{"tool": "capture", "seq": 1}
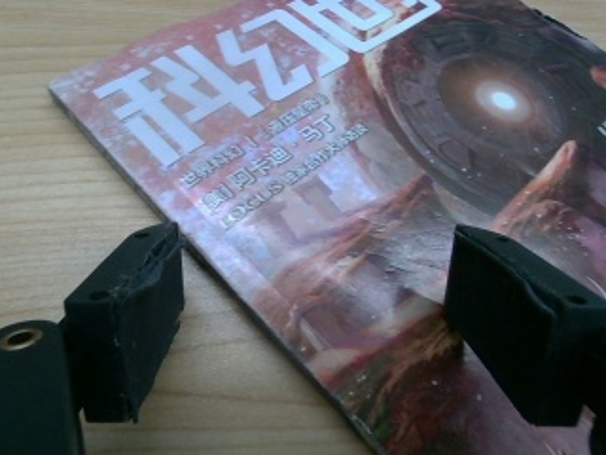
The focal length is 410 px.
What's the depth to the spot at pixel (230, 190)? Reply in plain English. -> Depth: 11.8 cm.
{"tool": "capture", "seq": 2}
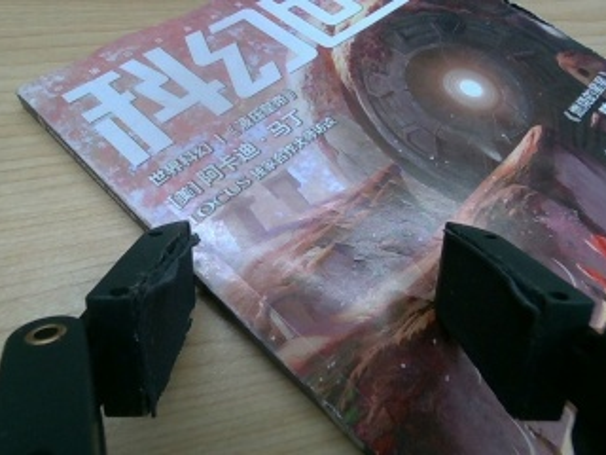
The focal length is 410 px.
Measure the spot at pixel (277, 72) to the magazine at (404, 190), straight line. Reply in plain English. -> About 6.6 cm apart.
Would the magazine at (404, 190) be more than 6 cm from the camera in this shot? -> yes
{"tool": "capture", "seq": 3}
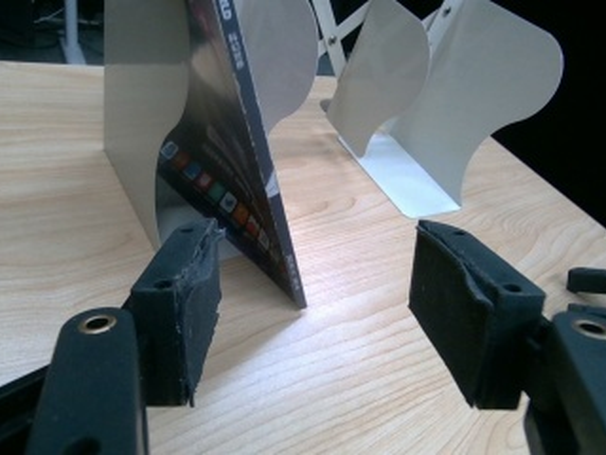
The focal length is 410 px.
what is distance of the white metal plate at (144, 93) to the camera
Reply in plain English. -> Somewhere near 22.0 cm.
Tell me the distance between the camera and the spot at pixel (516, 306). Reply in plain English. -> Its depth is about 7.1 cm.
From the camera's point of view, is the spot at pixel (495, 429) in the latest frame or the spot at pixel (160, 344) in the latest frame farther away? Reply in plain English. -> Looks like the spot at pixel (495, 429) in the latest frame.
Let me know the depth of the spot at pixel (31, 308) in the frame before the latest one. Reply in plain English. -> 10.1 cm.
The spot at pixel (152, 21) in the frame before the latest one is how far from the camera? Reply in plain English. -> I'd say 16.8 cm.
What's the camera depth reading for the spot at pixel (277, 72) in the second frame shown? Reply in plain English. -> 15.0 cm from the camera.
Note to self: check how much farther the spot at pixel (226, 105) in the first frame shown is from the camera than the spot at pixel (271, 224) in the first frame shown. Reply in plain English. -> The spot at pixel (226, 105) in the first frame shown is farther by 2.1 cm.
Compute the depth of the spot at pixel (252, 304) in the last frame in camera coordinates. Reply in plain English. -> 27.0 cm.
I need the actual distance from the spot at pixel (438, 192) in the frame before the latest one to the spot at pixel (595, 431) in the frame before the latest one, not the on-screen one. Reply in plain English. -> roughly 7.5 cm
